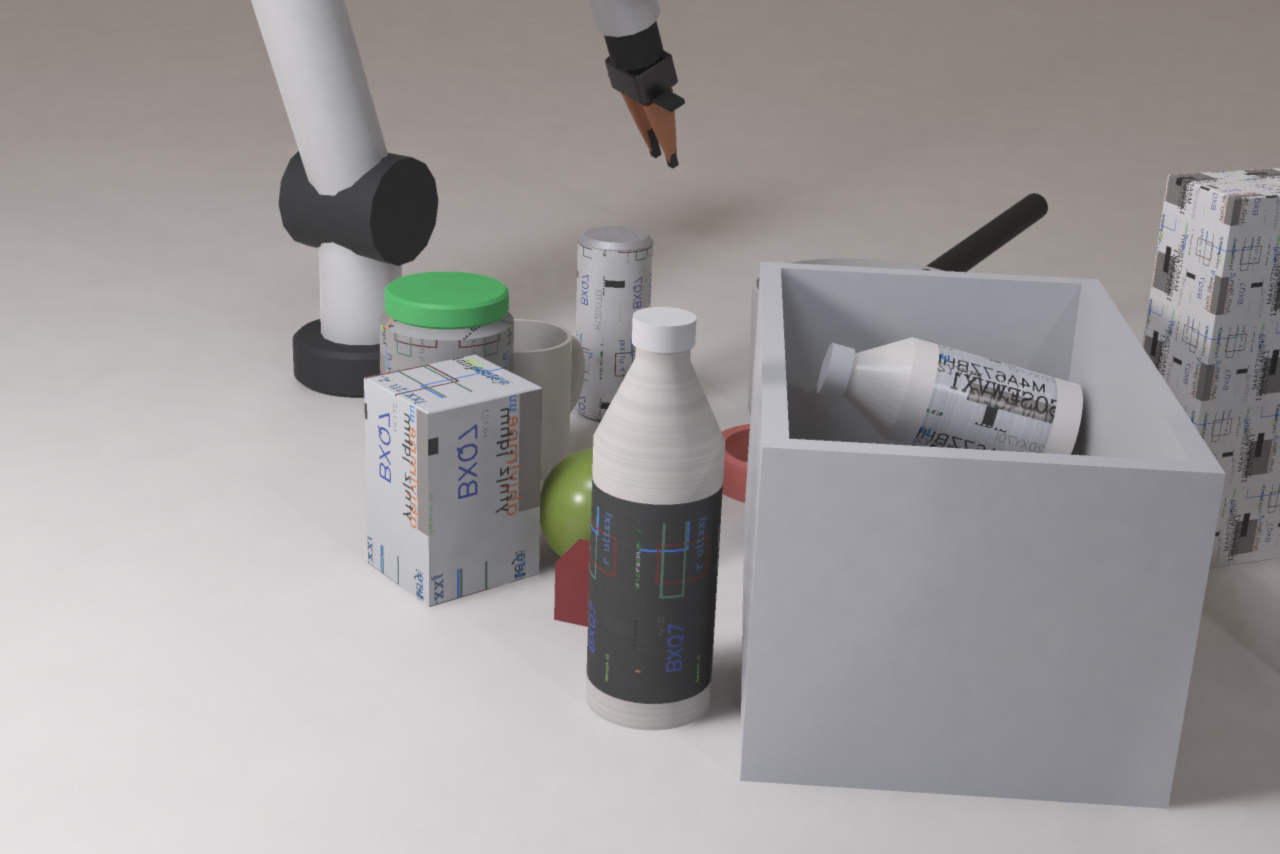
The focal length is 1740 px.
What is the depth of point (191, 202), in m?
1.800
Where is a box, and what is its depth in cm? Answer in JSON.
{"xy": [453, 477], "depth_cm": 95.8}
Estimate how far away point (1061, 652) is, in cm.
78.8
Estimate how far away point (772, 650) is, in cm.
79.7
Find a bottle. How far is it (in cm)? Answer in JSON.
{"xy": [655, 535], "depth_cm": 82.4}
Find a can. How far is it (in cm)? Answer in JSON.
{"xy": [609, 309], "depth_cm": 121.9}
